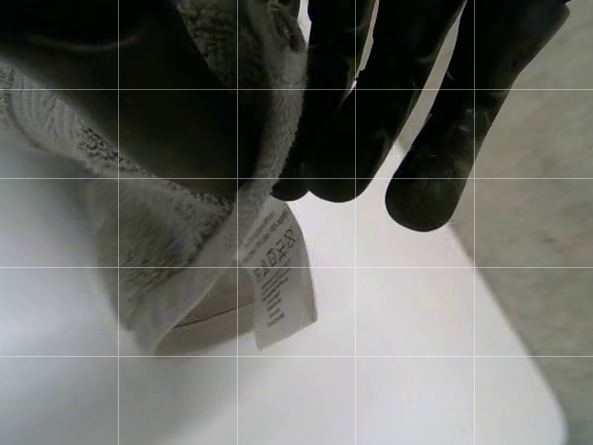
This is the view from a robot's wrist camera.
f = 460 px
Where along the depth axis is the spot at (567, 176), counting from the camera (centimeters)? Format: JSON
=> {"value_cm": 59.3}
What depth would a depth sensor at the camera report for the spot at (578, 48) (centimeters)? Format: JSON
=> {"value_cm": 56.1}
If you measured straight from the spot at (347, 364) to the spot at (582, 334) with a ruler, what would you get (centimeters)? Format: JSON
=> {"value_cm": 39.3}
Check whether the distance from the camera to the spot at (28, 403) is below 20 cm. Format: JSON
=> {"value": false}
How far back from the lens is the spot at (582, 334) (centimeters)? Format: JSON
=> {"value_cm": 61.5}
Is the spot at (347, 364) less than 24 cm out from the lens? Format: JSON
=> {"value": false}
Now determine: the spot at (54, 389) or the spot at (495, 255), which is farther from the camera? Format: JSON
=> {"value": "spot at (495, 255)"}
